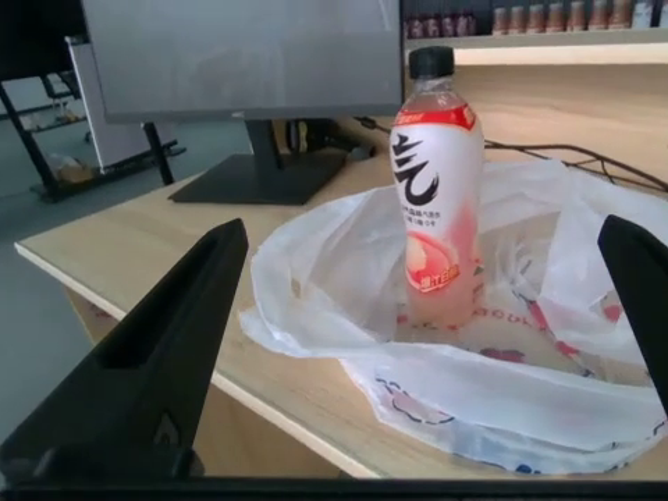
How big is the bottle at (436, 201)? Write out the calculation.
Physical size ≈ 21.0 cm
Edge pixels: (436, 46), (436, 326)
Size in the image = 326 - 46 = 280 px
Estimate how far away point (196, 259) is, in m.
0.100
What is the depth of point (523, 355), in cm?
33.8
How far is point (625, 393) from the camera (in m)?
0.252
